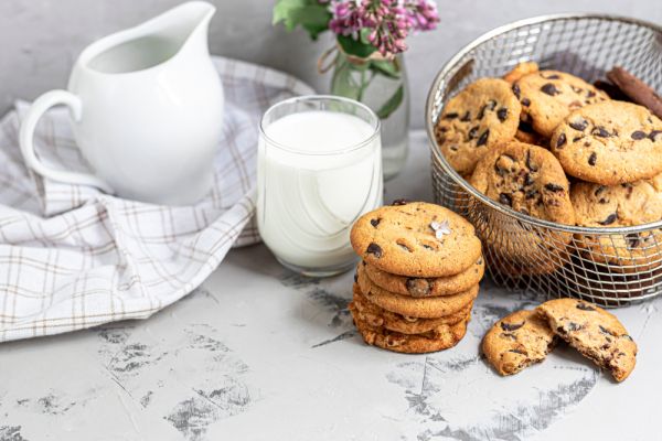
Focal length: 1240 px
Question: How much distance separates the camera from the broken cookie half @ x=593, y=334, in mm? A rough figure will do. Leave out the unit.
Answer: 656

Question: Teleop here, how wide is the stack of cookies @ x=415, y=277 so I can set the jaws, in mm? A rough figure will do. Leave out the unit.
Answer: 65

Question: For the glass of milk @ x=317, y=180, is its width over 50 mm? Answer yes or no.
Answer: yes

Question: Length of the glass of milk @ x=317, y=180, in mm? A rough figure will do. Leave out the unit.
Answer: 101

